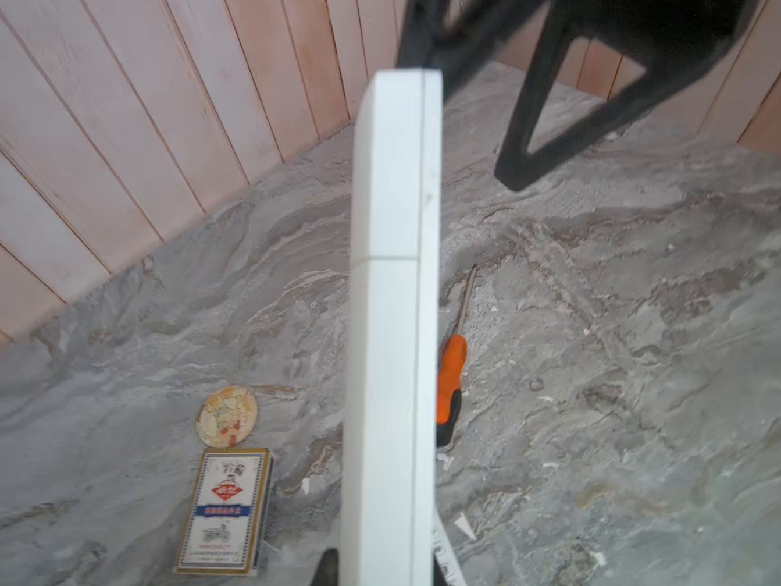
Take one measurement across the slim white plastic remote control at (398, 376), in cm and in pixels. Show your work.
Actual size ≈ 1.5 cm
Opposite edges: (346, 375), (436, 377)
Size in pixels = √((436 − 346)² + (377 − 375)²) = 90 px
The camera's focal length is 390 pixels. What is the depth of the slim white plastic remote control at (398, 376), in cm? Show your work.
Depth = focal length × actual size / size in pixels = 390 × 1.5 / 90 = 6.5 cm
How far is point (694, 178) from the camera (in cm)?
45.5
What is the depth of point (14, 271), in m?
0.460
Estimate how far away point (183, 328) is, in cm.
43.8
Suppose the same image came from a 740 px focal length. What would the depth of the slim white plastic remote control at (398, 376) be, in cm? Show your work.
Depth = focal length × actual size / size in pixels = 740 × 1.5 / 90 = 12.3 cm
